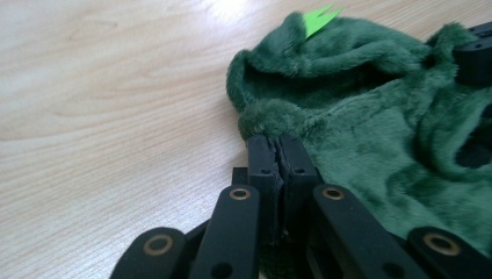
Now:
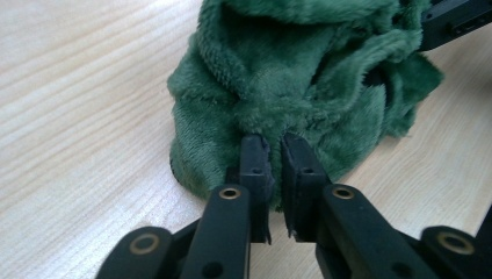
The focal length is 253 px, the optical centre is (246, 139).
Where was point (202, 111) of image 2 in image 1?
moved
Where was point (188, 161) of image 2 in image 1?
moved
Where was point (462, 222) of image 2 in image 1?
out of view
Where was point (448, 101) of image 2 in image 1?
out of view
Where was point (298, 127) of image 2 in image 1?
moved
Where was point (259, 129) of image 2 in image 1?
moved
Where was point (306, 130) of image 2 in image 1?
moved
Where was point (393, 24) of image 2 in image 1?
moved
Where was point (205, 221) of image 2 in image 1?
on the gripper
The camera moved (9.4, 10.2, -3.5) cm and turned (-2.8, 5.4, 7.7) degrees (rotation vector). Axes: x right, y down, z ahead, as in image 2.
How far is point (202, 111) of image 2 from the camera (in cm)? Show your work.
Same point in image 1: it moved, so can't triangulate
Depth by eye ≈ 10.2 cm
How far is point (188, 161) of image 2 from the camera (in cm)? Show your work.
Same point in image 1: it moved, so can't triangulate
Depth by eye ≈ 9.9 cm
